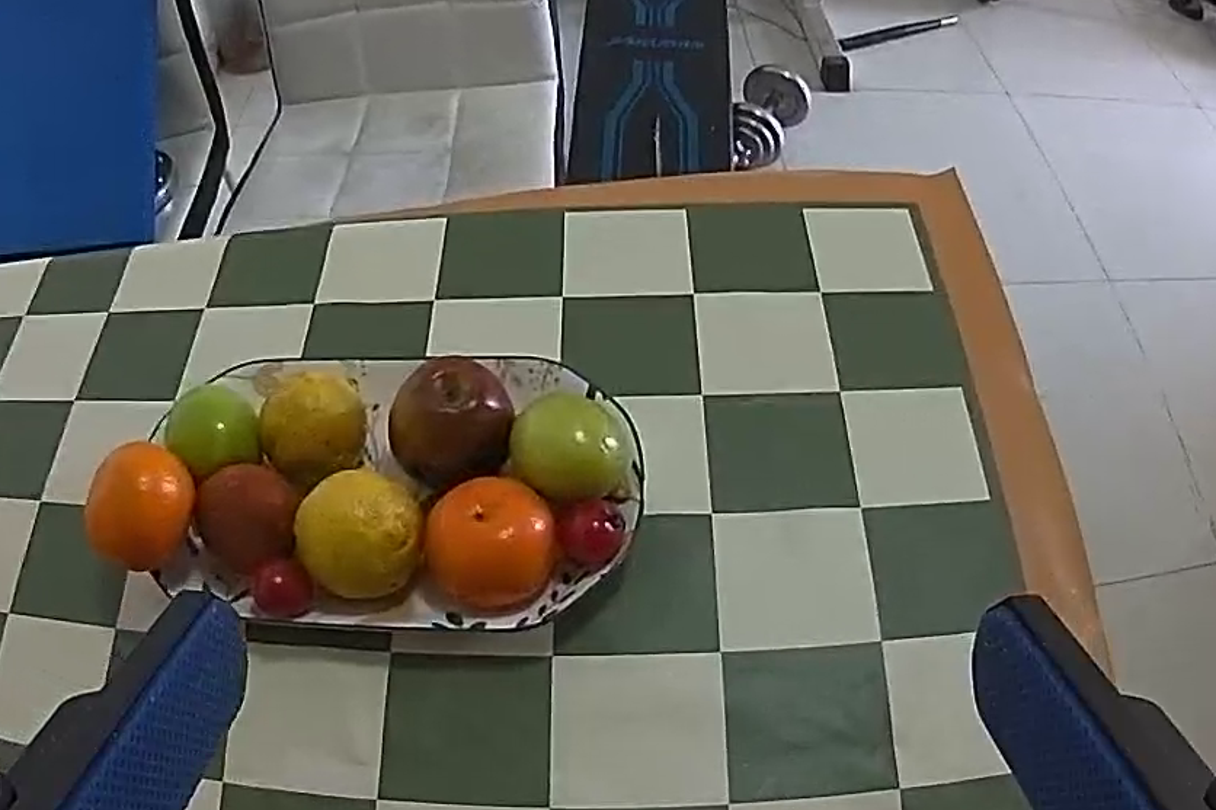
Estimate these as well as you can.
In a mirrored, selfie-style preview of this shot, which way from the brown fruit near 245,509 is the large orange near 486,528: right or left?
left

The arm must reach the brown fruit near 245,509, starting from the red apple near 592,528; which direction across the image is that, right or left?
left

